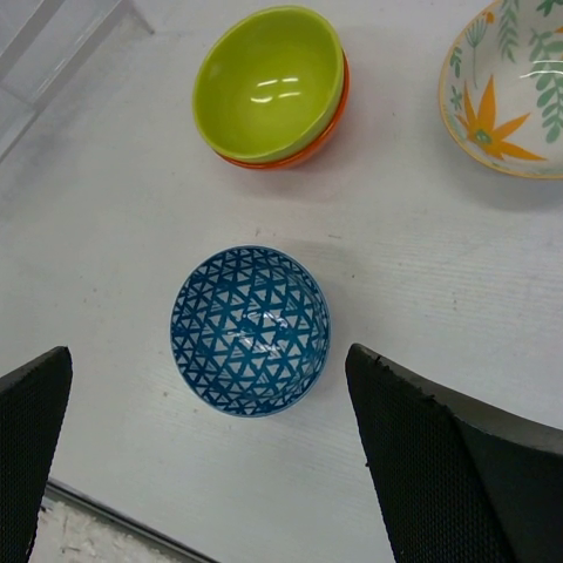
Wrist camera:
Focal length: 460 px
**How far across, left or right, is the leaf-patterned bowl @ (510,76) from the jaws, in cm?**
right: 20.2 cm

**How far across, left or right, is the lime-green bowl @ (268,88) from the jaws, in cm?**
right: 4.3 cm

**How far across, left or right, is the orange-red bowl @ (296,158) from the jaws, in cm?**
right: 5.8 cm

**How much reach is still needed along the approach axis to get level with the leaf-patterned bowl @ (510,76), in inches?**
8.9 in

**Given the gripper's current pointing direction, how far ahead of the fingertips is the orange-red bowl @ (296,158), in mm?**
189 mm

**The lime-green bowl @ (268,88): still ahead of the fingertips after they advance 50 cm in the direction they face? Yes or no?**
no

